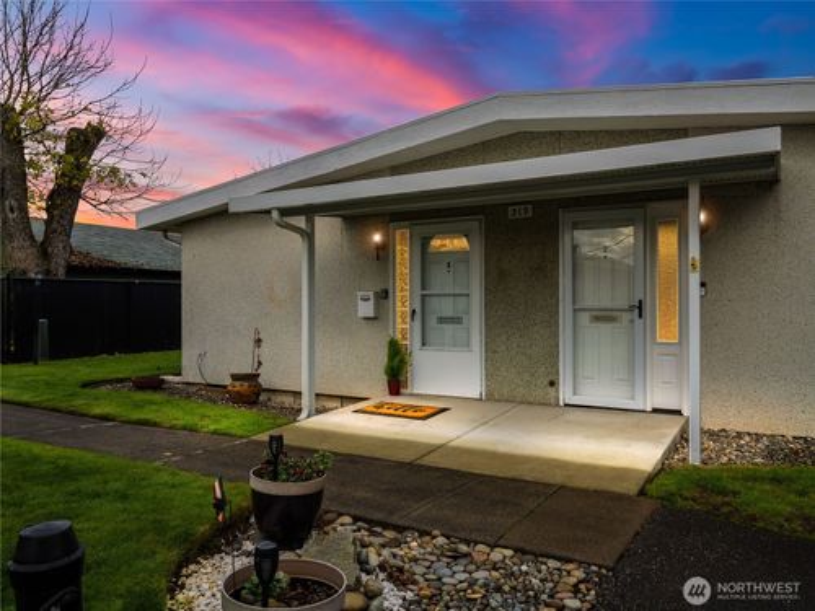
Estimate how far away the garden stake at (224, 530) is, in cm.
194.0
